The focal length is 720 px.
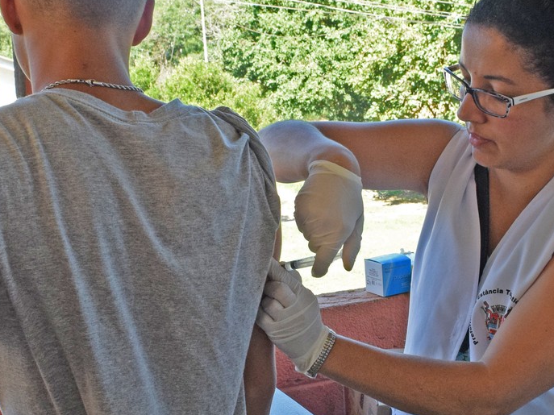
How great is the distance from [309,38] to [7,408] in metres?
15.0

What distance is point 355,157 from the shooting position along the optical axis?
64.9 inches

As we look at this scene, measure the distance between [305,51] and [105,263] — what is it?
14.8 meters

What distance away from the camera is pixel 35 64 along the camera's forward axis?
41.5 inches

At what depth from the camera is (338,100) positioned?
15.0m

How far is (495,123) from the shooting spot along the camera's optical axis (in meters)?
1.57

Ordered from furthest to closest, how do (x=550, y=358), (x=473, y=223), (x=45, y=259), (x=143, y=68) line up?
(x=143, y=68), (x=473, y=223), (x=550, y=358), (x=45, y=259)

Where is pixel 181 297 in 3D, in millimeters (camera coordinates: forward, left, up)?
(976, 131, -124)

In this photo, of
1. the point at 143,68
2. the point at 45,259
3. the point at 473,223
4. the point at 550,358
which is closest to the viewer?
the point at 45,259

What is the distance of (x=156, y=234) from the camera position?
3.15 feet

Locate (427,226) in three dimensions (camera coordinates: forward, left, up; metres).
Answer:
(1.87, -0.39, -0.05)

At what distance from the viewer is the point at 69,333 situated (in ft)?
2.93

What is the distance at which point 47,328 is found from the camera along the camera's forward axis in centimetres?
90

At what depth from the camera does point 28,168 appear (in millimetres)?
872

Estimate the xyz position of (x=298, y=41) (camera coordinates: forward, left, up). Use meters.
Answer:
(15.43, -0.46, 3.55)

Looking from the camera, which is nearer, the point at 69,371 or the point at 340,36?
the point at 69,371

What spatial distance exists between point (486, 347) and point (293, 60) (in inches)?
551

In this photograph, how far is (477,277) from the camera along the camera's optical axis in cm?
168

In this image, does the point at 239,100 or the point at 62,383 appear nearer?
the point at 62,383

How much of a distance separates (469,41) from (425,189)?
0.48m

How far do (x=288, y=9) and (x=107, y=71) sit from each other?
1499 centimetres

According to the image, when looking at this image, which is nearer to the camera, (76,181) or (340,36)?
(76,181)

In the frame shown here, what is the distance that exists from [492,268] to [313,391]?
128 cm
